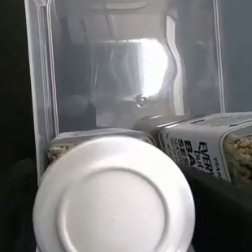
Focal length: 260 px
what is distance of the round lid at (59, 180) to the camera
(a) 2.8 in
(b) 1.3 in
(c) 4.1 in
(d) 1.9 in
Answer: a
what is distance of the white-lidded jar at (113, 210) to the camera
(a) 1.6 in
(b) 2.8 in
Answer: b
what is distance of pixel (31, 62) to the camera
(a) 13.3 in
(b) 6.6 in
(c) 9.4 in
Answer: b
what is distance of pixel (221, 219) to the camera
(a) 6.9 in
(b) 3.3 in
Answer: b
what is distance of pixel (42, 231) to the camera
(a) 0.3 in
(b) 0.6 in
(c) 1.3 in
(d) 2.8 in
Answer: d
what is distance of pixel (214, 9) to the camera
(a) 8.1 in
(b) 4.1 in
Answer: a
